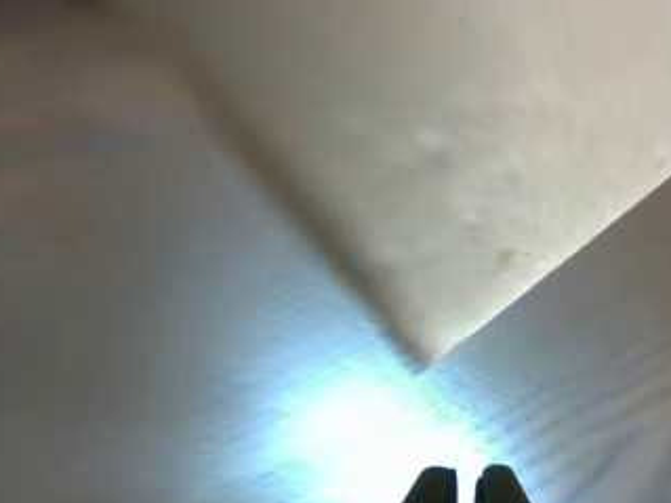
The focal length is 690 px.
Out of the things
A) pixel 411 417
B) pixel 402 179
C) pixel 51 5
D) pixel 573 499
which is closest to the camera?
pixel 402 179

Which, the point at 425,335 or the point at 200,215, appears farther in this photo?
the point at 200,215

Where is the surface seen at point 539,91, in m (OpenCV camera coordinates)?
(0.034, -0.027, 0.110)

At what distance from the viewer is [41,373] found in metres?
0.211

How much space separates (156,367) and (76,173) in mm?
60

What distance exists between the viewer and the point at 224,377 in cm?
22.1

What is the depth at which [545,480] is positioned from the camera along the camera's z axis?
0.829ft

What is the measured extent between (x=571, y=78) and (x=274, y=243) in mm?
123

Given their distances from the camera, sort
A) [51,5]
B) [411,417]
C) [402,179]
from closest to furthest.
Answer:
[402,179]
[51,5]
[411,417]

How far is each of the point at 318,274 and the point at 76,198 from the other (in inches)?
2.77

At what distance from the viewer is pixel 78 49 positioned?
0.196m

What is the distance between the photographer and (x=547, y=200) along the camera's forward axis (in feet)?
0.373

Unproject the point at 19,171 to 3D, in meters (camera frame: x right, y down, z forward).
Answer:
(-0.082, -0.021, 0.200)

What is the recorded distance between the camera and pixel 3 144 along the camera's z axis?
0.648 ft

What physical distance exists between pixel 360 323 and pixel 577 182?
4.80 inches

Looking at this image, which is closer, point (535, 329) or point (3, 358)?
point (3, 358)

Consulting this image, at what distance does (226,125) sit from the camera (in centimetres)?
20.6

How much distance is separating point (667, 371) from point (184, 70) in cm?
20.6

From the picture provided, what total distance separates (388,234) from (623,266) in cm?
16.3

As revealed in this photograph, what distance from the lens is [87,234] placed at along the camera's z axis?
20.6 centimetres

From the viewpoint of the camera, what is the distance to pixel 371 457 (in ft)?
0.774

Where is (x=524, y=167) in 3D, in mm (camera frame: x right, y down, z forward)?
(32, -14, 112)
